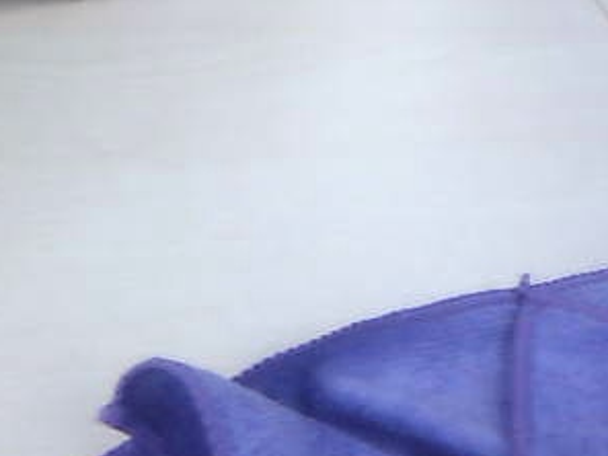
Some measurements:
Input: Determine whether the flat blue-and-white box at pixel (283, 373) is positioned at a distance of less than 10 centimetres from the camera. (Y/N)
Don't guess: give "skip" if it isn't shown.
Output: skip
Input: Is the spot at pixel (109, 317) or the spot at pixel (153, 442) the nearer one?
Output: the spot at pixel (153, 442)
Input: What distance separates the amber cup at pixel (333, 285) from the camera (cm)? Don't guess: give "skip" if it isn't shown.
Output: skip
